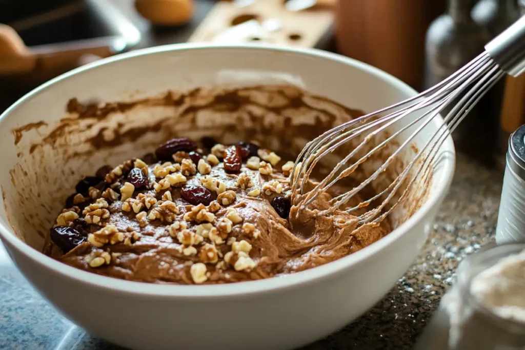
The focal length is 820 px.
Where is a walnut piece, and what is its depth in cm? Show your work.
Pixel: (164, 212)
Edges: (147, 217), (178, 208)
Size in pixels = sqrt((178 - 147)^2 + (217 - 208)^2) = 32 px
Real size: about 1.8 cm
Depth = focal length * real size / size in pixels = 820 * 1.8 / 32 = 46.1 cm
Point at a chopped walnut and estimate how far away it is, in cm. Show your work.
Pixel: (106, 236)
Edges: (87, 239), (128, 232)
Size in pixels = sqrt((128 - 87)^2 + (239 - 232)^2) = 42 px
Real size: about 2.2 cm
Depth = focal length * real size / size in pixels = 820 * 2.2 / 42 = 43.0 cm
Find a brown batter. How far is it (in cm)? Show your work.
Pixel: (201, 228)
Edges: (52, 228), (388, 223)
Size in pixels = sqrt((388 - 52)^2 + (228 - 223)^2) = 336 px
Real size: about 18.7 cm
Depth = focal length * real size / size in pixels = 820 * 18.7 / 336 = 45.6 cm
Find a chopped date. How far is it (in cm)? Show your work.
Pixel: (174, 148)
Edges: (155, 153), (194, 142)
Size in pixels = sqrt((194 - 155)^2 + (153 - 142)^2) = 41 px
Real size: about 2.7 cm
Depth = focal length * real size / size in pixels = 820 * 2.7 / 41 = 54.0 cm
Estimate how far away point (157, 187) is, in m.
0.48
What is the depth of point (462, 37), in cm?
55.9
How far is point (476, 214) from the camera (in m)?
0.53
